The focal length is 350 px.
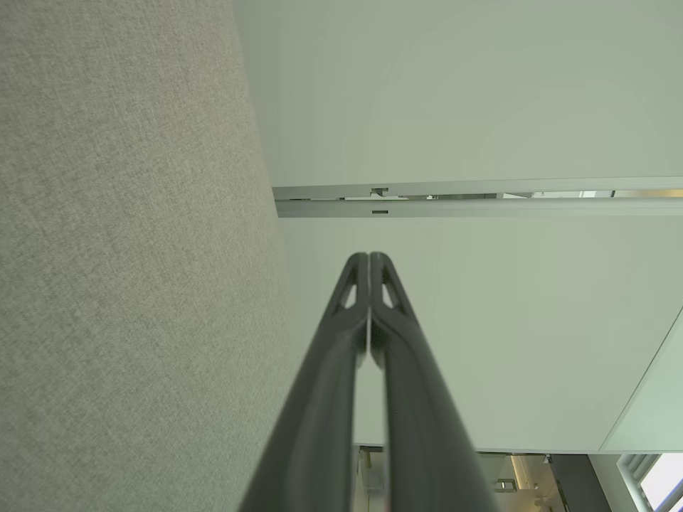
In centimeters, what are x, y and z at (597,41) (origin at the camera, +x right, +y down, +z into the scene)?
(44.7, -37.4, 54.6)

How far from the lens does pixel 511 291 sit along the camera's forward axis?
82.4 cm

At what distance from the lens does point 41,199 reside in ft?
0.497

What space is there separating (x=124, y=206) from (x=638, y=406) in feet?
4.591

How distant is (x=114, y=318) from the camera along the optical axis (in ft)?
0.626

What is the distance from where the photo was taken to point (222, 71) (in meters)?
0.305

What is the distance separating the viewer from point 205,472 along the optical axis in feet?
0.897

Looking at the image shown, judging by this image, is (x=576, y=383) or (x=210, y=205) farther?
(x=576, y=383)

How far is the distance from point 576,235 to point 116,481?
0.866 meters

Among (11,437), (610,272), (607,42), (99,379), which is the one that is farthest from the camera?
(610,272)

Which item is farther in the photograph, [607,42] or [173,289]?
[607,42]

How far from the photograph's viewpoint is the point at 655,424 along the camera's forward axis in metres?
1.032

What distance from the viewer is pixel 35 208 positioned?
0.488 ft

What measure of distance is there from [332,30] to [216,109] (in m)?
0.393

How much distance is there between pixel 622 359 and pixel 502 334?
361 millimetres

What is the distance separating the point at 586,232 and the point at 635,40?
0.380 metres

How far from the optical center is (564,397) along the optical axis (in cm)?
100.9

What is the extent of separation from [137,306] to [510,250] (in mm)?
760

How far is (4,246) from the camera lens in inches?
5.43

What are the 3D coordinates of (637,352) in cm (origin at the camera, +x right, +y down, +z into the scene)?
(81.1, 26.6, 88.7)

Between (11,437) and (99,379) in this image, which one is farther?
(99,379)

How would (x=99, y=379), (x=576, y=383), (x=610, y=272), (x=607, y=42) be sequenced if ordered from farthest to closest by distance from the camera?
1. (x=576, y=383)
2. (x=610, y=272)
3. (x=607, y=42)
4. (x=99, y=379)

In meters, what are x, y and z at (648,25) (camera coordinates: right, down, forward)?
(0.525, -0.395, 0.522)
